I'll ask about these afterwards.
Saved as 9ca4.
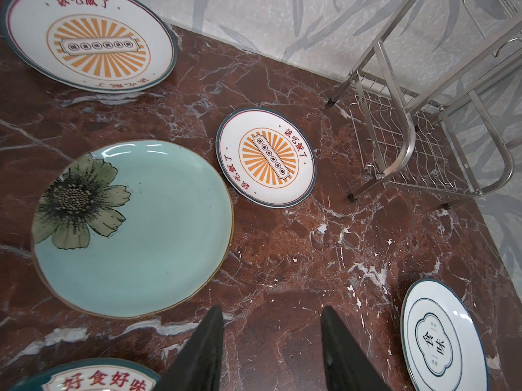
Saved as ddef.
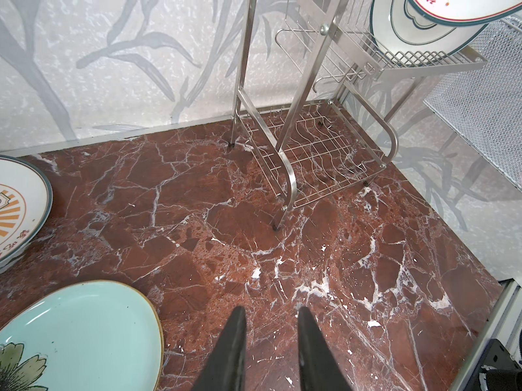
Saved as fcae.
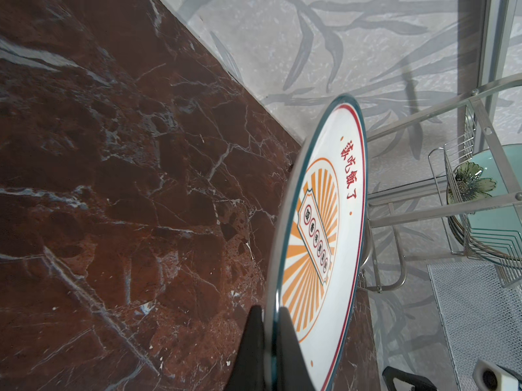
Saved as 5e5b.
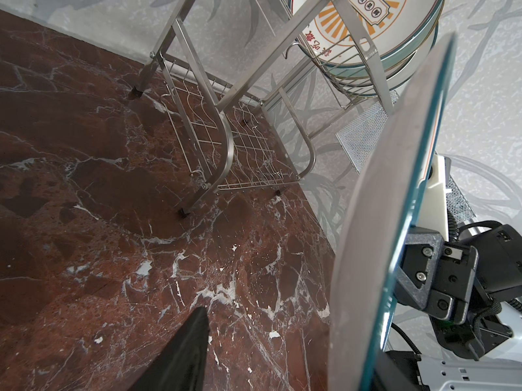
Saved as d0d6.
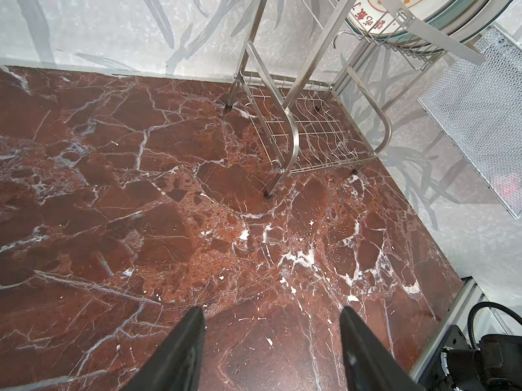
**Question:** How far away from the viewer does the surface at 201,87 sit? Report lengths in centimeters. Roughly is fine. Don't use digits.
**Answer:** fifty-three centimetres

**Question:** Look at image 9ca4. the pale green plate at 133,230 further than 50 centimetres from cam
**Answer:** no

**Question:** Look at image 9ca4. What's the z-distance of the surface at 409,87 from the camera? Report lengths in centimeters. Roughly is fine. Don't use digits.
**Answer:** sixty-five centimetres

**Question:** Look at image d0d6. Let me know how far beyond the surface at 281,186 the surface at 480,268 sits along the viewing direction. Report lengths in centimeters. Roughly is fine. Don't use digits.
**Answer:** eleven centimetres

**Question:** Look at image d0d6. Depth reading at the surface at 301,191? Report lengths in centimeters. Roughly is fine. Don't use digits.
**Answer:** fifty centimetres

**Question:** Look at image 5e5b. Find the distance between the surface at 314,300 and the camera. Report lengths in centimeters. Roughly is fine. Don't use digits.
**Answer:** fifty-two centimetres

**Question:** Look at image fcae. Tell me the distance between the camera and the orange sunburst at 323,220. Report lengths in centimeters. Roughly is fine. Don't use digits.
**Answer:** sixteen centimetres

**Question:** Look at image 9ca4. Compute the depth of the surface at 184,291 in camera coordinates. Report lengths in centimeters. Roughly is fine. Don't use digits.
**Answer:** twenty-five centimetres

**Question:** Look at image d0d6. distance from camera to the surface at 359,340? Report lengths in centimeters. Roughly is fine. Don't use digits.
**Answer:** seven centimetres

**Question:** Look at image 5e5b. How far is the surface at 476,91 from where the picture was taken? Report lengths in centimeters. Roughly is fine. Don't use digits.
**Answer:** fifty-three centimetres

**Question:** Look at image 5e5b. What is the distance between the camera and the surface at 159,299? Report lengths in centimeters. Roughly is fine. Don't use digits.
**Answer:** twenty-nine centimetres

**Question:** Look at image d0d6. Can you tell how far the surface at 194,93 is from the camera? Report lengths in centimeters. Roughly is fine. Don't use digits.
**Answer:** fifty-one centimetres

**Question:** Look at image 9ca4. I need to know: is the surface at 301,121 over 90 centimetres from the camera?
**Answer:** no

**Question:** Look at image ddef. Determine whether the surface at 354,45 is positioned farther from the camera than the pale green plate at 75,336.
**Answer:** no

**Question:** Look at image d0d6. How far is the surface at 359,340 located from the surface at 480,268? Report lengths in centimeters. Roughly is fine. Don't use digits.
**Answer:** eighty-one centimetres

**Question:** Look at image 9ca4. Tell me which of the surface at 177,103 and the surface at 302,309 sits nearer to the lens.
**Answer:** the surface at 302,309

